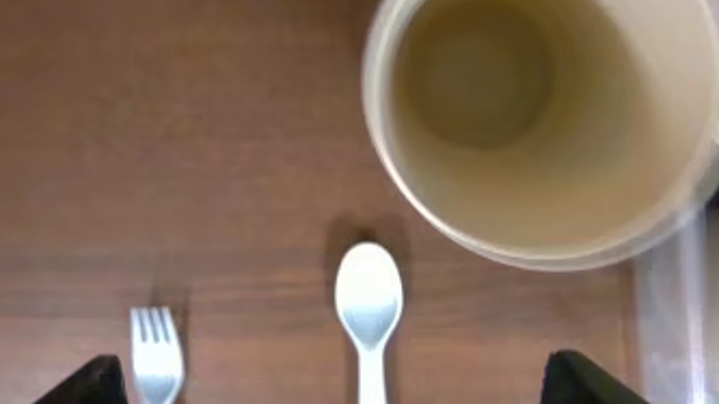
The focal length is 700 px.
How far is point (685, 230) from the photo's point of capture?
254 mm

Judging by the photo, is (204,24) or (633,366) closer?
(204,24)

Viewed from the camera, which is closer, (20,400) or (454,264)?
(454,264)

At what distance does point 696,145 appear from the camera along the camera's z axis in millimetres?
175

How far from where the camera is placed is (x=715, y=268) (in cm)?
26.5

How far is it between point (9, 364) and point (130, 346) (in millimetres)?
70

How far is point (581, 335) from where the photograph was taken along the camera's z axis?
0.364m

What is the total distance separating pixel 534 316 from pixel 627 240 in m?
0.189

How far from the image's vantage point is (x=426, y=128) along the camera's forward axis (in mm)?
343

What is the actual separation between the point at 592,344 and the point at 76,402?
0.326 m

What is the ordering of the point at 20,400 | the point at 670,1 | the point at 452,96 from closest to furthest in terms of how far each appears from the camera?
the point at 670,1 < the point at 452,96 < the point at 20,400

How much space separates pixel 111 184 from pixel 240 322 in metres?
0.099

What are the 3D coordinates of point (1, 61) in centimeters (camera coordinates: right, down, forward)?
(-18.6, -7.2, 35.2)

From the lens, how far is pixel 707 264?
0.264 meters

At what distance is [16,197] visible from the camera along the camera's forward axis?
367 mm

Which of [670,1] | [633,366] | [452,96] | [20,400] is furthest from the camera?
[20,400]

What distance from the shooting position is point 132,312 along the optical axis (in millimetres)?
369

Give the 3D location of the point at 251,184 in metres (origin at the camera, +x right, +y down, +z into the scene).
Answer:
(-0.055, -0.009, 0.357)

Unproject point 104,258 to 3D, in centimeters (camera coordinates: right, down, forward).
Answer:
(-13.5, 2.9, 37.0)

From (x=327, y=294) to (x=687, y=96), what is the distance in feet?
0.741

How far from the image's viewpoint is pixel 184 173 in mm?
358

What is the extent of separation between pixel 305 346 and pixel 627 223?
22.5cm

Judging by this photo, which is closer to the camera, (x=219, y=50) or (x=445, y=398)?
(x=219, y=50)
